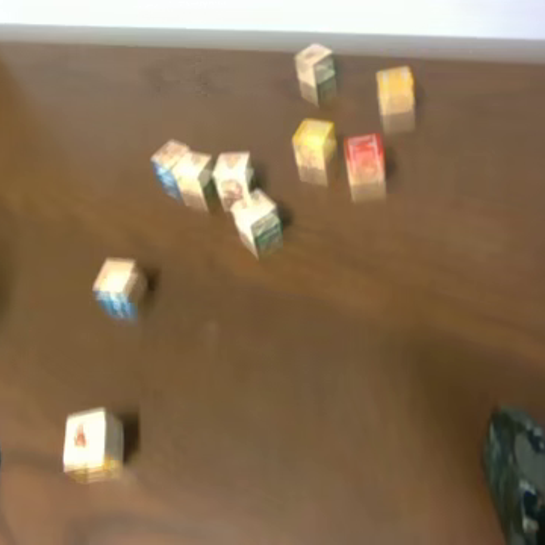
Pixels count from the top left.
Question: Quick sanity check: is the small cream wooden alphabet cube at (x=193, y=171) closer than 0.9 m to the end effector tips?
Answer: yes

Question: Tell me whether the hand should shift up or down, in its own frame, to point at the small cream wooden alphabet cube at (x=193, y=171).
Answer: down

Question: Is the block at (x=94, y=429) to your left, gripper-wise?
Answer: yes

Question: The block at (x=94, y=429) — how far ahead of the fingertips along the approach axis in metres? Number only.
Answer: 0.180

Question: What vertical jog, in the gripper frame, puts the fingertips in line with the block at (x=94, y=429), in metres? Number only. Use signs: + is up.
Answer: -0.160

